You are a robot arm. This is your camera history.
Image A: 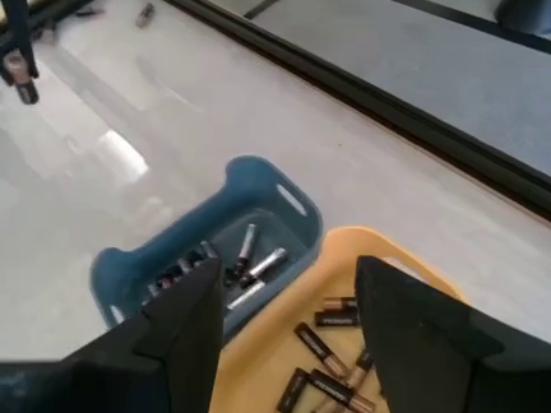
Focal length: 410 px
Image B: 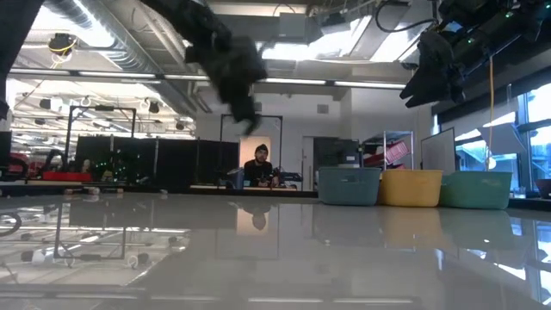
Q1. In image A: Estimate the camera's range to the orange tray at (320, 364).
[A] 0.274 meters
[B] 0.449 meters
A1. A

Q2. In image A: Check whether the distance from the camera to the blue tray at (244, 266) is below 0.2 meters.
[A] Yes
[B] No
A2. B

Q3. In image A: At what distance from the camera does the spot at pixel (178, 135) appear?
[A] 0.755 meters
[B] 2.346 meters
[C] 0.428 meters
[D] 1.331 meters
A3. C

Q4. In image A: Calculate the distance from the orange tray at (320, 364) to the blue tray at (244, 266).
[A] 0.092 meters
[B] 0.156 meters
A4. A

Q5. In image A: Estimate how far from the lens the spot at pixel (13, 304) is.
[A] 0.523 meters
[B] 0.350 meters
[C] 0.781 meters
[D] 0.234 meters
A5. B

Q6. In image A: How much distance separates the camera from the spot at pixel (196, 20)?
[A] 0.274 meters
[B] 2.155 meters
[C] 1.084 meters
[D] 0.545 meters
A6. D

